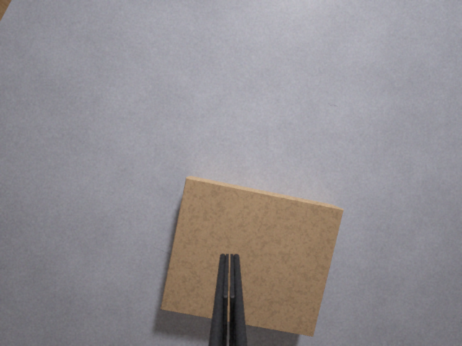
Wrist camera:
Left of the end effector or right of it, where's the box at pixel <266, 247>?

right

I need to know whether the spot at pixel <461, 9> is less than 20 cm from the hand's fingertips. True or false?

false

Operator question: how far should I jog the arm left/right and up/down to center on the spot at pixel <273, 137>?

4.5 cm right, then 9.0 cm up

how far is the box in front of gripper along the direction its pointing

7.5 cm

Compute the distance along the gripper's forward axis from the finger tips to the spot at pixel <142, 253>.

9.5 cm

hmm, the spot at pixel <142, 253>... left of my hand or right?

left

